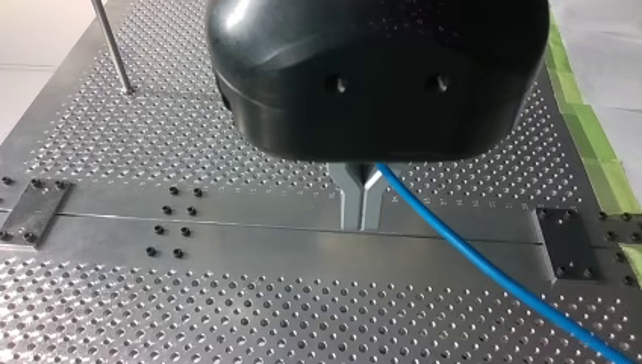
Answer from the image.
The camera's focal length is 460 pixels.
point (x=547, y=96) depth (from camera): 71.6 cm
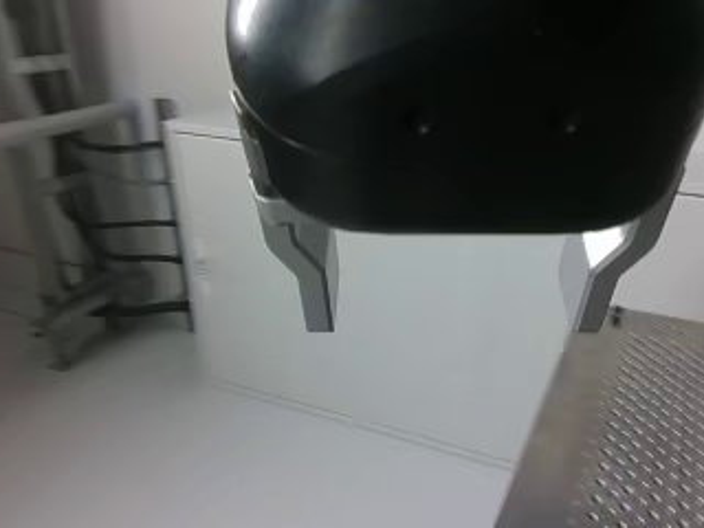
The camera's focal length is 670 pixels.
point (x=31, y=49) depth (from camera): 171.0 cm
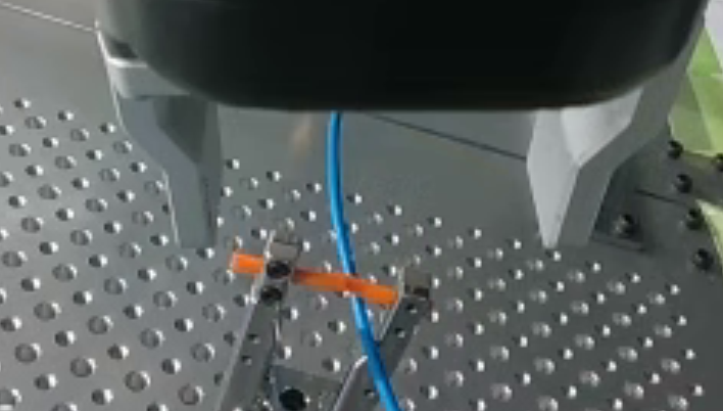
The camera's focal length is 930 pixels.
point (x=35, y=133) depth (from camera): 40.7 cm
